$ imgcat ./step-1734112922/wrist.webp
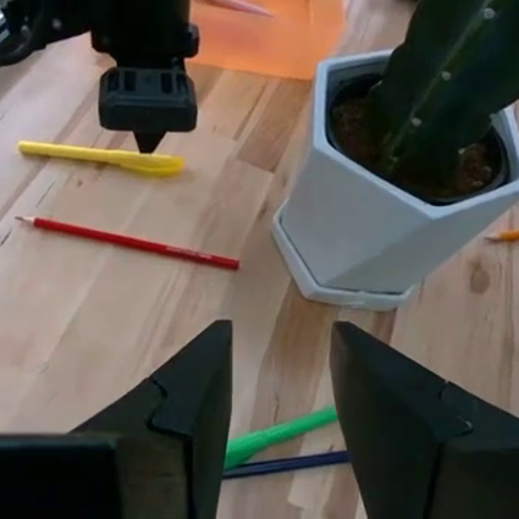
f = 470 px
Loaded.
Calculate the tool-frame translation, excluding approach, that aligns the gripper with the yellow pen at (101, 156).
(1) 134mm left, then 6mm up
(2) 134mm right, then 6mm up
(1)
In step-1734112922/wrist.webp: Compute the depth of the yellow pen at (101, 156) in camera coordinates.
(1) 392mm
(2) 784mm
(1)
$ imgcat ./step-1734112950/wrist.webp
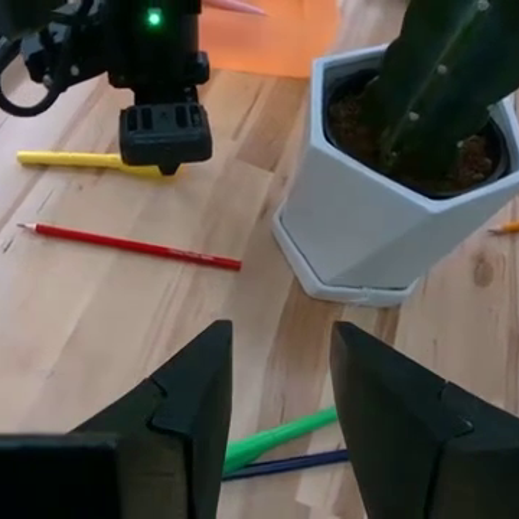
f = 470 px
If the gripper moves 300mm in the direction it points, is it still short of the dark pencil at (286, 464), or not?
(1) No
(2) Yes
(1)
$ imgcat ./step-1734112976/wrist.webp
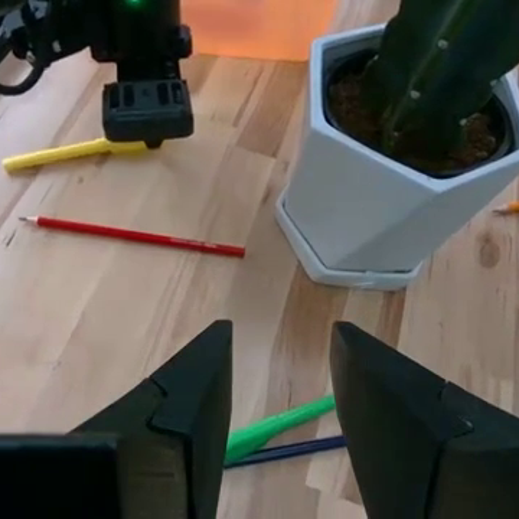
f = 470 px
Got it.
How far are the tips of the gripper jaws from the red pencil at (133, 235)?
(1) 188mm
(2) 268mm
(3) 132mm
(2)
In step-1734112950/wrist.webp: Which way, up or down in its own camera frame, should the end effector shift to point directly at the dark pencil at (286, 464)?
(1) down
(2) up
(1)
